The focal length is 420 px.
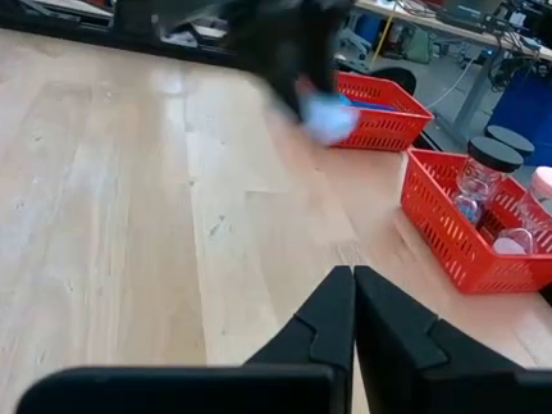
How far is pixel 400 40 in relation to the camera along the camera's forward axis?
3.905 m

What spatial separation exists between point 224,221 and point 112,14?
423mm

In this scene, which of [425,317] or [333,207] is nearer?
[425,317]

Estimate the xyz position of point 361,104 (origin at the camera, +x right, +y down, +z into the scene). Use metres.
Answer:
(0.115, -0.136, 0.545)

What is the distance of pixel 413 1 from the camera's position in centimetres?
231.9

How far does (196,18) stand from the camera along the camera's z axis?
0.728 ft

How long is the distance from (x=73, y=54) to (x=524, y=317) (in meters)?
0.570

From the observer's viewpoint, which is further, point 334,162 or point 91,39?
point 91,39

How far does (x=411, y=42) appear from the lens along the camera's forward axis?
392.1cm

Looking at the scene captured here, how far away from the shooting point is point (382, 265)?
0.335 meters

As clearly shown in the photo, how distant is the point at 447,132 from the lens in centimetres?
280.0

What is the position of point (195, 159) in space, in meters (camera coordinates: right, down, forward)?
(-0.075, -0.045, 0.403)

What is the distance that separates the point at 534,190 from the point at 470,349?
1.058ft

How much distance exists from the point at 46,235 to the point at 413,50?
424.4 centimetres

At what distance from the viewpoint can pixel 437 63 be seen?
421.2 centimetres

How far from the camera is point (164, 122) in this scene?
450mm

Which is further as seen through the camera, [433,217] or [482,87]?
[482,87]
